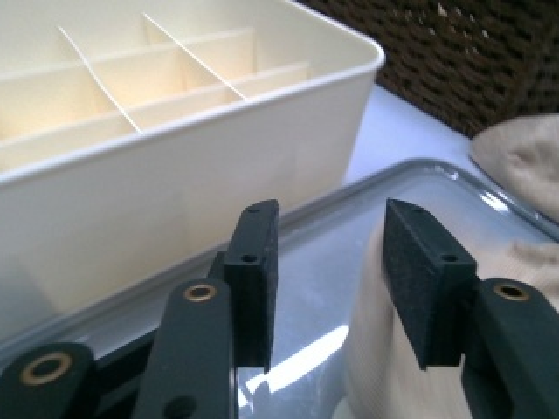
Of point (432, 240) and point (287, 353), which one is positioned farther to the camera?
point (287, 353)

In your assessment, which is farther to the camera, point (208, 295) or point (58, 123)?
point (58, 123)

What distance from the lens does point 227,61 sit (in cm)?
27.1

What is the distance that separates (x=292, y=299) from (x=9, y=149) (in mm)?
138

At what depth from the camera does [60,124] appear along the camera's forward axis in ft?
0.757

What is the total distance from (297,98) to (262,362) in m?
0.107

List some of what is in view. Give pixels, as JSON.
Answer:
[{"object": "clear tray", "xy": [411, 185]}]

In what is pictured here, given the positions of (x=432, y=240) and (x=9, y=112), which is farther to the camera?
(x=9, y=112)

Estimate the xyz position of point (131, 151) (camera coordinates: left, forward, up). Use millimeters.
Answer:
(48, 124, 19)

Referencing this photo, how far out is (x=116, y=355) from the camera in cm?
6.8

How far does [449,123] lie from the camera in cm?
27.5

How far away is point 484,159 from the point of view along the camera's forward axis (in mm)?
236

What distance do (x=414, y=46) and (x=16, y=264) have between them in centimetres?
27.7

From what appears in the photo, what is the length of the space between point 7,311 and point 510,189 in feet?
0.832

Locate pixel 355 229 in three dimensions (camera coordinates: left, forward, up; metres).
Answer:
(-0.041, 0.202, -0.011)

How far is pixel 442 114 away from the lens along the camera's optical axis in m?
0.277

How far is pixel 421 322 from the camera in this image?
0.078 meters

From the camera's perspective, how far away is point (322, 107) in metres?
0.166
